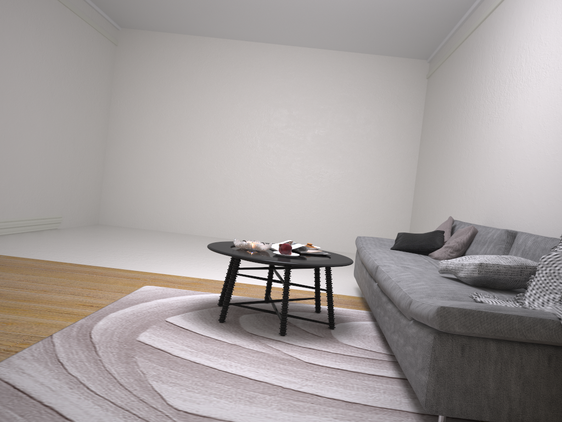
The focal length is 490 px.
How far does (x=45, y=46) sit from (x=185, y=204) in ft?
9.96

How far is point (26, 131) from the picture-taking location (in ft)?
18.8

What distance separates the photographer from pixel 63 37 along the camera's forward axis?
6.31m

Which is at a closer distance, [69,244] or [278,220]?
[69,244]

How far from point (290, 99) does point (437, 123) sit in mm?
2411

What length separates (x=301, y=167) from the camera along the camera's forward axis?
790cm

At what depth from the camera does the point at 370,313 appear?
11.8ft

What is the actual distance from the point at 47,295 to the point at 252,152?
5.10m

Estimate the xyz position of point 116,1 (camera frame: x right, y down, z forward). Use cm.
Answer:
(-255, -290, 673)

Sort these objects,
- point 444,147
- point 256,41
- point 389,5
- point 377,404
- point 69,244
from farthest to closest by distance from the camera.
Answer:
point 256,41, point 444,147, point 389,5, point 69,244, point 377,404

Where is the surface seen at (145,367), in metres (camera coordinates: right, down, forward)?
(-0.66, 0.67, 2.08)

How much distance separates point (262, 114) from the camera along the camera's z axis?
7891mm

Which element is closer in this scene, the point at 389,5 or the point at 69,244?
the point at 69,244

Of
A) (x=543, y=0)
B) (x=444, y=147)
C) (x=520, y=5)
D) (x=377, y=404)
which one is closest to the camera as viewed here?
(x=377, y=404)

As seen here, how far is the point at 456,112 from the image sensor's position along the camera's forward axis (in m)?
5.92

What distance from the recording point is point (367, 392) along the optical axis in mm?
2087

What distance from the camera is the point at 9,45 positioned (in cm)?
527

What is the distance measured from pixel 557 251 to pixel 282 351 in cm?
138

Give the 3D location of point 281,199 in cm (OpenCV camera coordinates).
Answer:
(-31, -19, 792)

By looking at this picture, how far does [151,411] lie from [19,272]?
8.41ft

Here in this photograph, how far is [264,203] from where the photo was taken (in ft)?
26.0

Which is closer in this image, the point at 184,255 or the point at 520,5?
the point at 520,5

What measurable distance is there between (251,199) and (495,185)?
14.4 feet
